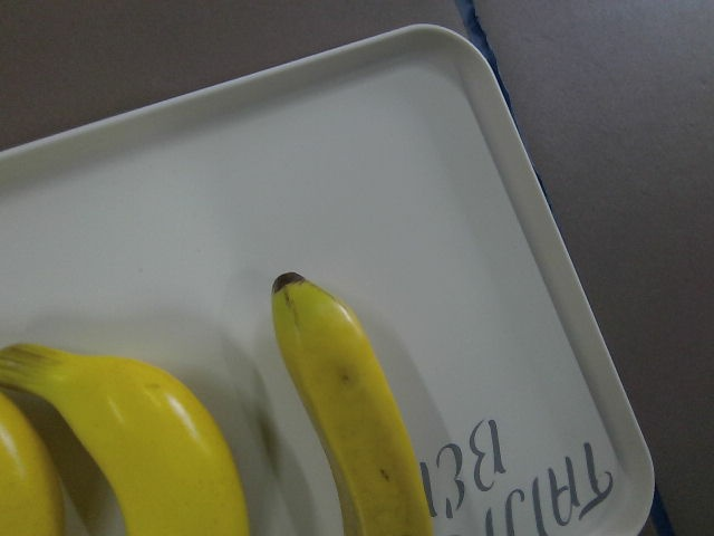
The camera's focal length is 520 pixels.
the plate @ (335, 169) to the spot at pixel (92, 182) straight line: 9.9 centimeters.
depth of the plate @ (335, 169): 23.3 centimeters.
true distance the spot at pixel (561, 490) to the spot at pixel (281, 213): 19.0 centimeters.
measured depth of the spot at pixel (484, 461): 24.3 centimeters.
estimated 3D distance, the spot at pixel (484, 461) to the spot at pixel (37, 242): 21.2 centimeters.
measured depth of the spot at pixel (281, 213): 22.4 centimeters.
the spot at pixel (567, 390) depth value: 25.9 centimeters.
